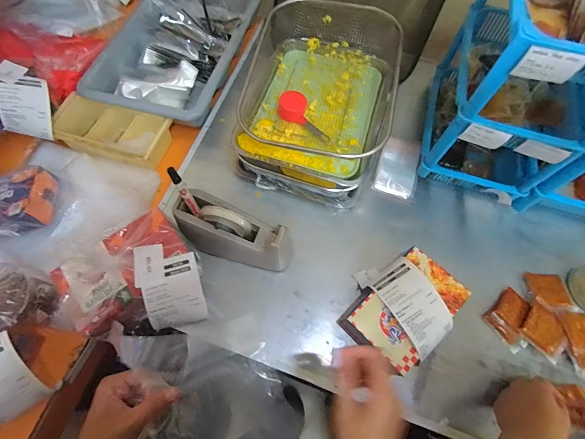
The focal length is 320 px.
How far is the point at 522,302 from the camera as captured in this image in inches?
22.72

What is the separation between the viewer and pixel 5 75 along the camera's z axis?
1.800 feet

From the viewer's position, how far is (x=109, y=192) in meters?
0.62

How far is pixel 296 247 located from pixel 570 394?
0.48 m

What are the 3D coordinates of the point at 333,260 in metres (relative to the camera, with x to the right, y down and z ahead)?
(0.076, 0.077, 0.627)

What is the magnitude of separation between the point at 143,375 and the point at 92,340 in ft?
0.87

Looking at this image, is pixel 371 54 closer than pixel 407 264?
No

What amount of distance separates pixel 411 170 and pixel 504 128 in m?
0.21

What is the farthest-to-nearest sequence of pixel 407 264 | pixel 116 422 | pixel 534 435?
pixel 407 264
pixel 534 435
pixel 116 422

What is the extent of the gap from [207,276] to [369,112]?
44.0 centimetres

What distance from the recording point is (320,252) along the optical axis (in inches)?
24.96

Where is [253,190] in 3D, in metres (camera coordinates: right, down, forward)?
(-0.080, -0.058, 0.644)

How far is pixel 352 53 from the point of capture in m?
0.69

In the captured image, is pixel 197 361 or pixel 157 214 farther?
pixel 157 214

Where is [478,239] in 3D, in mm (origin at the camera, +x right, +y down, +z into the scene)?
(364, 39, 663)

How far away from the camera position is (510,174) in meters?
0.67

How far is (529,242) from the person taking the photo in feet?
2.18

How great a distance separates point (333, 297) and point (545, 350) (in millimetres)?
337

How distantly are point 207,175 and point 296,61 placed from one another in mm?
311

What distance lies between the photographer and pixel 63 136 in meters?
0.65

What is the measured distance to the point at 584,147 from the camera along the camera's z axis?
490mm

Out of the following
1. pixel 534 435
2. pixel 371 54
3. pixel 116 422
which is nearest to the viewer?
pixel 116 422
